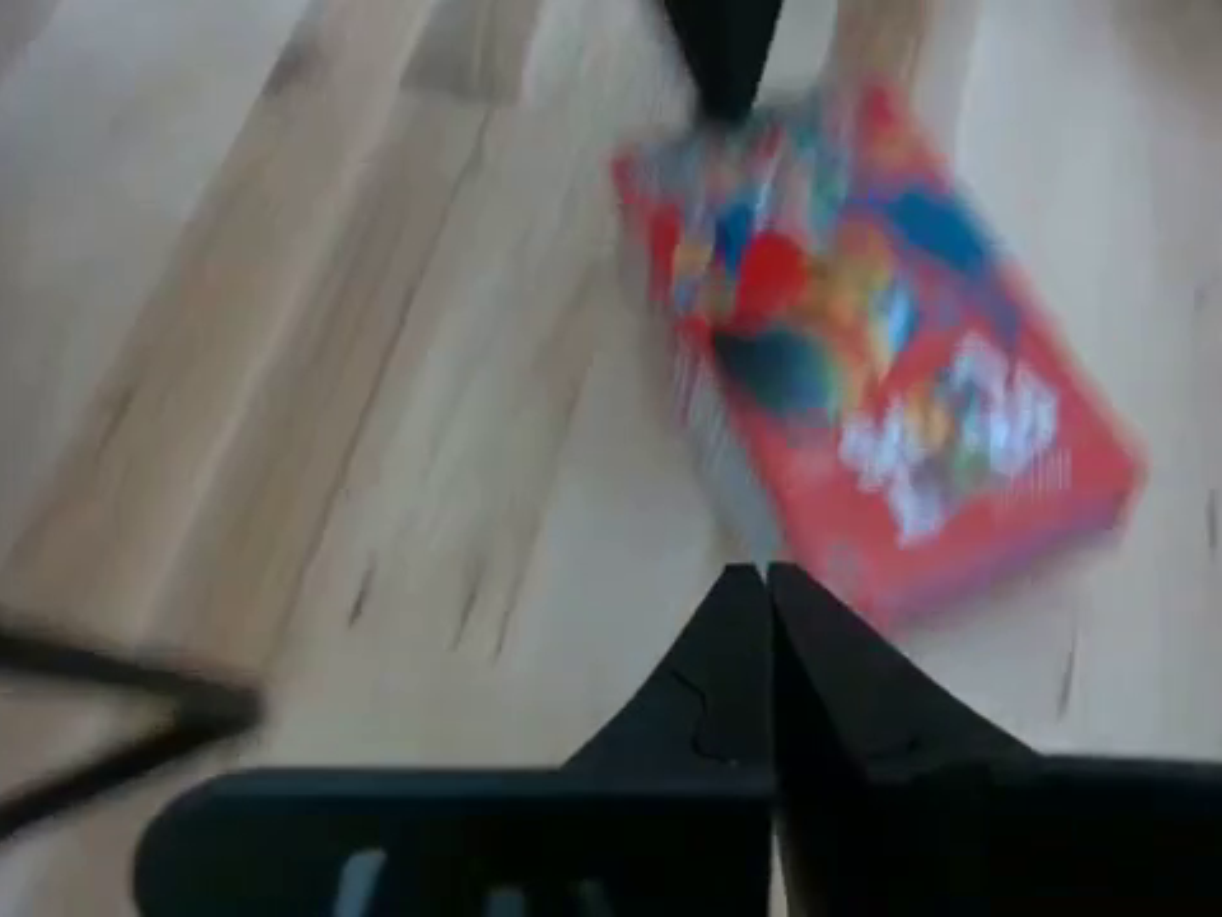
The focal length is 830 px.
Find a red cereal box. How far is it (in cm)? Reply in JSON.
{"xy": [915, 457], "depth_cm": 16.8}
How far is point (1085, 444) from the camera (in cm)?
17.1
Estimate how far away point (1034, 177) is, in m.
0.239
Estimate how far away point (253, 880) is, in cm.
3.4
